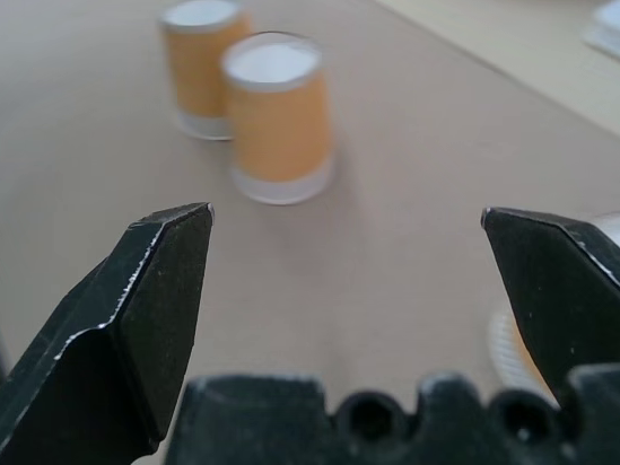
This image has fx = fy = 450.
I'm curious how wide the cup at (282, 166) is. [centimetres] 5.8 centimetres
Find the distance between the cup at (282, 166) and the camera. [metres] 0.268 metres
